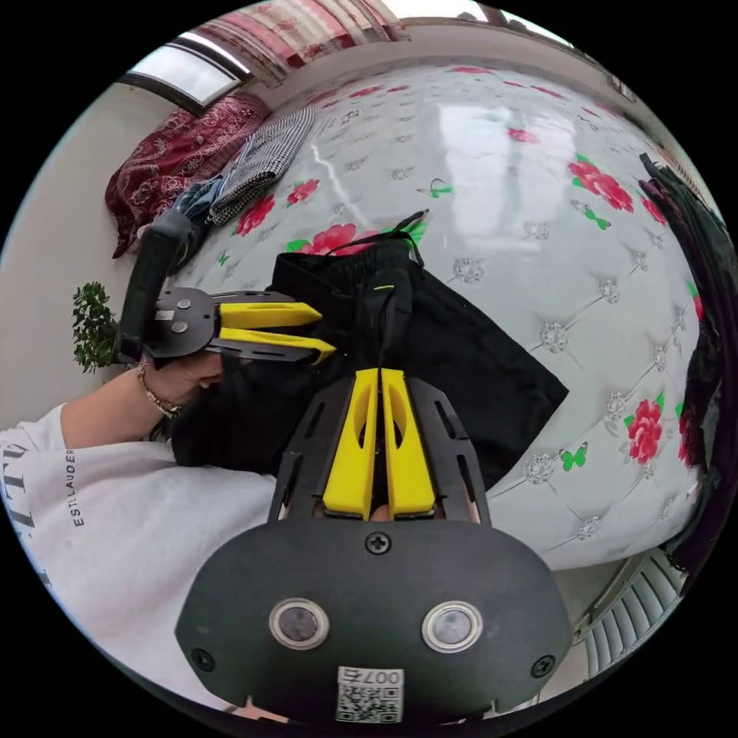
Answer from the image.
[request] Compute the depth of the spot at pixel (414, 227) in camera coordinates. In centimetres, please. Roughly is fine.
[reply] About 23 centimetres from the camera.
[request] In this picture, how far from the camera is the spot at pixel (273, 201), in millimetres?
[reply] Approximately 360 millimetres.
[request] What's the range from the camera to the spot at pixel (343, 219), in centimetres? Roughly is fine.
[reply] Approximately 27 centimetres.
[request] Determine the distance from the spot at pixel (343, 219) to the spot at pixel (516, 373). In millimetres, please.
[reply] About 311 millimetres apart.
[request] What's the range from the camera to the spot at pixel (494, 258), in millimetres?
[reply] The camera is 192 millimetres from the spot at pixel (494, 258).
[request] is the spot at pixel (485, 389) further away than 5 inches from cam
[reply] Yes
